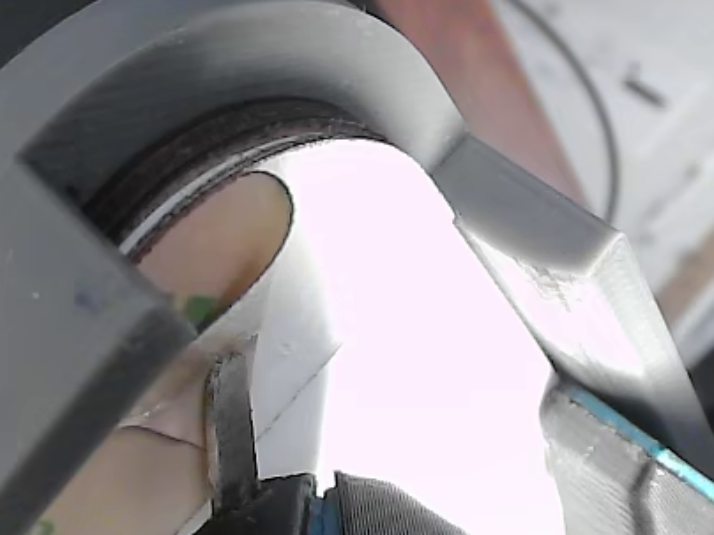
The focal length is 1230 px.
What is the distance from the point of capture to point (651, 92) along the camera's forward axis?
64.22 inches

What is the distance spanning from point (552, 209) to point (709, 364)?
6.555 feet

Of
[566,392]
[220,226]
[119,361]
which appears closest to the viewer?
[119,361]

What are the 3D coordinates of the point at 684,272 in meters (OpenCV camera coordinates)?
(0.418, 0.007, 1.522)

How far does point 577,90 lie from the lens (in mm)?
1596

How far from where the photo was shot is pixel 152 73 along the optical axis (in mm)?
95

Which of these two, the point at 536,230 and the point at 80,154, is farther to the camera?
the point at 536,230

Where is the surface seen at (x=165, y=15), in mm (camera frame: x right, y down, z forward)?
(-16, -20, 95)

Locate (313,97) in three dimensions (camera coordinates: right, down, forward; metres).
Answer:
(-0.004, -0.015, 0.109)

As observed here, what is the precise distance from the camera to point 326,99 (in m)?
0.110

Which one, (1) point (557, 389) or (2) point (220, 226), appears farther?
(1) point (557, 389)

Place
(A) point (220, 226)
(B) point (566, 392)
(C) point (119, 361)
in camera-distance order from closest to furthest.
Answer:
(C) point (119, 361) < (A) point (220, 226) < (B) point (566, 392)

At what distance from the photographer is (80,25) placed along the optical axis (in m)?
0.095

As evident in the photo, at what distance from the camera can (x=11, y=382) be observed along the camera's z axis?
0.080m

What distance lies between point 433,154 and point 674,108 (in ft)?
5.148

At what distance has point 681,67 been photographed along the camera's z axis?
1.649 meters

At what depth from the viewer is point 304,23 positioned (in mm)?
103

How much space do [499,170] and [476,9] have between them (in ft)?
1.812

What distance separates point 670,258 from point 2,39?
4.891ft

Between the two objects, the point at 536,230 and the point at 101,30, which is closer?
the point at 101,30

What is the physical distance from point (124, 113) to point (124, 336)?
0.95 inches

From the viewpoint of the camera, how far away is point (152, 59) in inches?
3.70

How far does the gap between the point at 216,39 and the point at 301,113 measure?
0.47 inches
